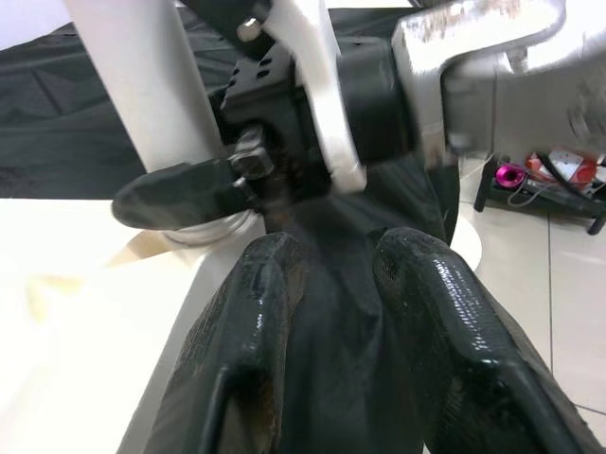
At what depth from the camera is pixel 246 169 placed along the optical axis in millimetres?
136

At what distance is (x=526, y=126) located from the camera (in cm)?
11.9

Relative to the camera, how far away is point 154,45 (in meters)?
0.15

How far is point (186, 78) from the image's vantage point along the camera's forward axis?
156 mm

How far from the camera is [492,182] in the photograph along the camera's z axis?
101.6 centimetres

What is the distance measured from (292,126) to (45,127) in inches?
11.37

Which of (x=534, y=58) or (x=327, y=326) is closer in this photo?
(x=534, y=58)

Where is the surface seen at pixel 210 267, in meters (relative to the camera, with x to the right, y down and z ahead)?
(-0.042, 0.018, 0.170)

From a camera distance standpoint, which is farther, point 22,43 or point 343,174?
point 22,43

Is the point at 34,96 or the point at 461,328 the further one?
the point at 34,96

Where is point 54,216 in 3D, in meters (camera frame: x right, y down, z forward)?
(-0.128, -0.004, 0.196)

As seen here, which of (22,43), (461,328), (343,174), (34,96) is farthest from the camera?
(22,43)

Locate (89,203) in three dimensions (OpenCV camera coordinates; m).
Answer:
(-0.110, -0.011, 0.197)

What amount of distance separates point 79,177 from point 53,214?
0.08 metres

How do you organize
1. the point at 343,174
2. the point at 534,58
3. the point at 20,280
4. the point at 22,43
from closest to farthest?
1. the point at 534,58
2. the point at 343,174
3. the point at 20,280
4. the point at 22,43

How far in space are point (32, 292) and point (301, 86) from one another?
0.15m

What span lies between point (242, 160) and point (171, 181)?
1.35 inches

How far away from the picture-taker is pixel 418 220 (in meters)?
0.23

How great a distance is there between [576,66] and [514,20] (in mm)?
21

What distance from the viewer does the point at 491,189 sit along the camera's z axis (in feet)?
3.33

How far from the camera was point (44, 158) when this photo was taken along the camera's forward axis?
11.39 inches

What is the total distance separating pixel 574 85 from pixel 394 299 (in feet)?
0.26

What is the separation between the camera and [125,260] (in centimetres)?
17.2
